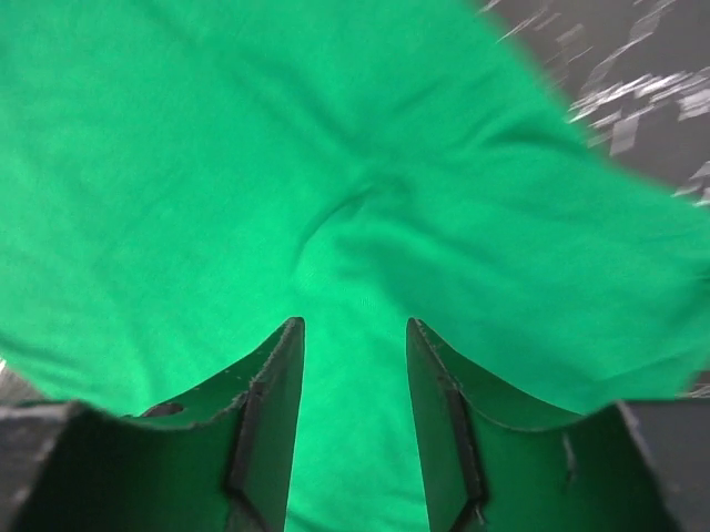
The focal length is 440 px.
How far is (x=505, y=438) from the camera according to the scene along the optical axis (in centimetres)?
5.1

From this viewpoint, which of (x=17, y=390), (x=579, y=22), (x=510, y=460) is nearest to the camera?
(x=510, y=460)

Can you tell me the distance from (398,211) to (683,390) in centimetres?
20.3

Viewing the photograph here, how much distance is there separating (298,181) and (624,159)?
16.9 cm

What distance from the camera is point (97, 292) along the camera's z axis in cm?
25.8

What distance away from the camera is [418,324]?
0.14 m

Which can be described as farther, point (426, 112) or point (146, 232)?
point (146, 232)

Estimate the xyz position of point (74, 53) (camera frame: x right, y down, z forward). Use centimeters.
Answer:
(-14.6, -11.1, 22.0)

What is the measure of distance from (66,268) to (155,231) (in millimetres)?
63

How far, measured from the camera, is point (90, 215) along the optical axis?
24.5 centimetres

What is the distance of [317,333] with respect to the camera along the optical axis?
0.844 feet

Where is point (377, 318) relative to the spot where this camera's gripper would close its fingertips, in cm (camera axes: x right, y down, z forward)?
(1.2, 0.8, 10.4)

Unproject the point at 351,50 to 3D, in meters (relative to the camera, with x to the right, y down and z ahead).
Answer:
(-0.004, -0.109, 0.213)

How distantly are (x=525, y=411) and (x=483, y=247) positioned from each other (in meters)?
0.17

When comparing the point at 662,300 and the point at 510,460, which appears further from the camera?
the point at 662,300

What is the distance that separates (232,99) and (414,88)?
0.09 m

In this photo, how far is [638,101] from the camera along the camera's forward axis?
0.21m

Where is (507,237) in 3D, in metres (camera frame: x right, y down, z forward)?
(0.080, -0.018, 0.234)

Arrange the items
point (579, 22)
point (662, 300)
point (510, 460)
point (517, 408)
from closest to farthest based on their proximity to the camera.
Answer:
point (510, 460) → point (517, 408) → point (579, 22) → point (662, 300)

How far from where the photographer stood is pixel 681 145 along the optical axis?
0.22m

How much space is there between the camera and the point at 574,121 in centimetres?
21.7

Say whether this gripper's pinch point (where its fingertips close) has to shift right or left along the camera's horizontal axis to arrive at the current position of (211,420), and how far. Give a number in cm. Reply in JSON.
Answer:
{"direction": "left", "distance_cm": 2.0}

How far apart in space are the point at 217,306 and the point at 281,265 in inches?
1.86

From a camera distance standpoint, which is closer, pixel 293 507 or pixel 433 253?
pixel 433 253

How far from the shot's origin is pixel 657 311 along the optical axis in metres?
0.24

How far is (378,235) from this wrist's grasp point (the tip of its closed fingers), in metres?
0.10

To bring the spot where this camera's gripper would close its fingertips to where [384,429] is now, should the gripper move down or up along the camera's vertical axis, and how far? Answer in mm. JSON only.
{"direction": "down", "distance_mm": 81}
